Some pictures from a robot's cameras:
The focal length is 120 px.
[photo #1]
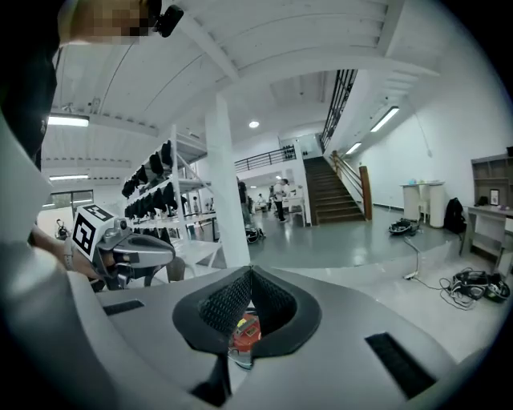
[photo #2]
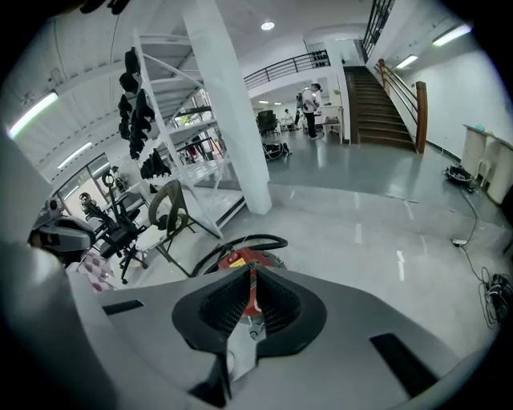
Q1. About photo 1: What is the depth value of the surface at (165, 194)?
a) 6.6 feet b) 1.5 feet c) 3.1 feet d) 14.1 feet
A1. c) 3.1 feet

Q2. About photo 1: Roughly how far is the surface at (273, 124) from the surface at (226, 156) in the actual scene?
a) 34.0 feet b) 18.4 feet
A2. b) 18.4 feet

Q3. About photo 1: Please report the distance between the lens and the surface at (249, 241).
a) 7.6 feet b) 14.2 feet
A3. a) 7.6 feet

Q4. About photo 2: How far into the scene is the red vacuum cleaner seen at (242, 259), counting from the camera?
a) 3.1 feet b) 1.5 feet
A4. b) 1.5 feet

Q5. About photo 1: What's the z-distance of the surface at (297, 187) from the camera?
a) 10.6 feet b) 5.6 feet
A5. a) 10.6 feet

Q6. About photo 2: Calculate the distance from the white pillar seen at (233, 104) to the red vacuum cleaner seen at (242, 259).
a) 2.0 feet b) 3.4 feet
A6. b) 3.4 feet

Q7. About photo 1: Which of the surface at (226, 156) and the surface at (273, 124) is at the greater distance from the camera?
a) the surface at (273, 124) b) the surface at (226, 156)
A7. a) the surface at (273, 124)

